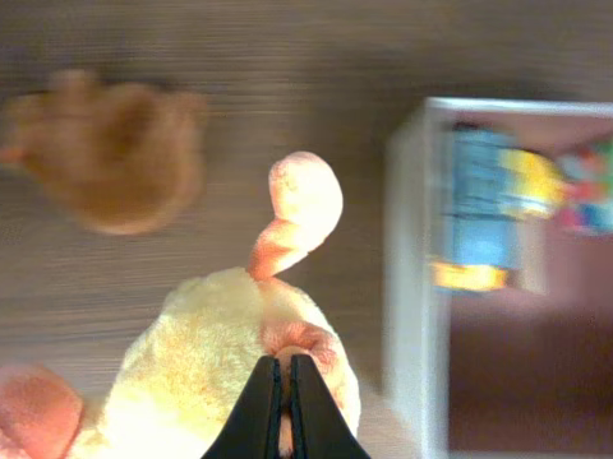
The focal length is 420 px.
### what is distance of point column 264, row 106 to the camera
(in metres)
0.315 metres.

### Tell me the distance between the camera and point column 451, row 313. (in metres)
0.308 metres.

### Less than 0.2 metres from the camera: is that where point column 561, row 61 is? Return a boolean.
False

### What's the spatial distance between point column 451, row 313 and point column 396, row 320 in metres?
0.048 metres.

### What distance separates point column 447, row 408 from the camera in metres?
0.303 metres.

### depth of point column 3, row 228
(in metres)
0.299 metres.

